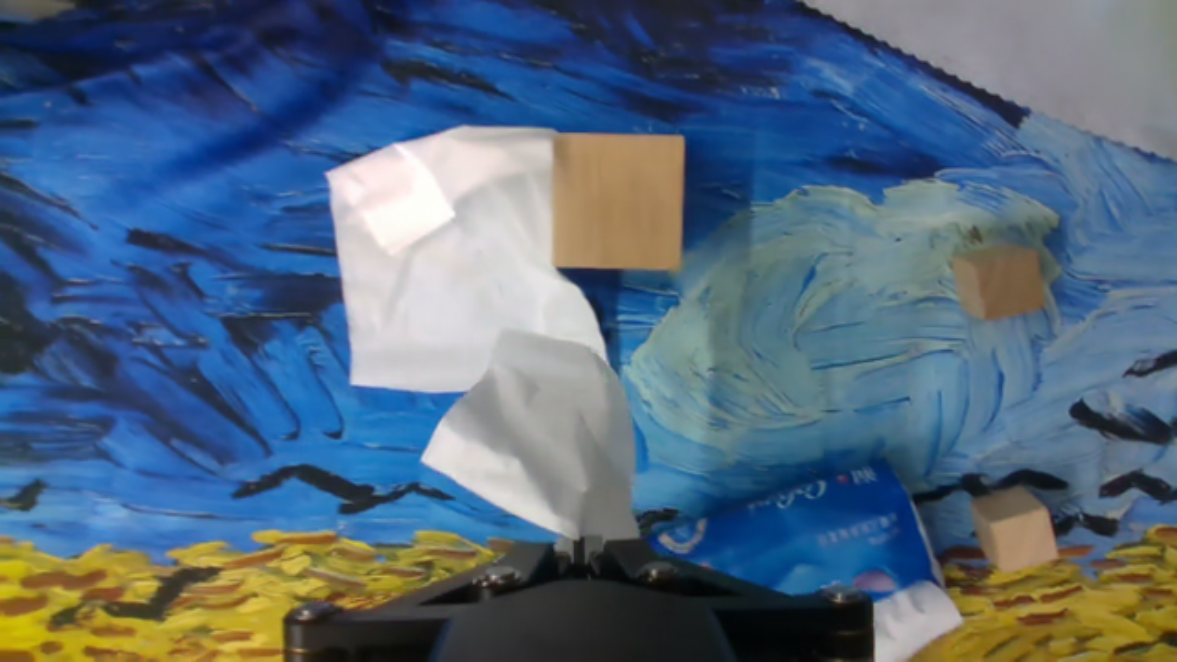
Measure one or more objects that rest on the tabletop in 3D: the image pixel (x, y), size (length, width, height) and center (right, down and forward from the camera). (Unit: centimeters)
wooden block: [999, 282]; [3.2, 3.2, 2.9]; [20.1, -2.6, 41.2] cm
wooden block: [1014, 530]; [3.3, 3.2, 3.0]; [22.2, 10.3, 44.2] cm

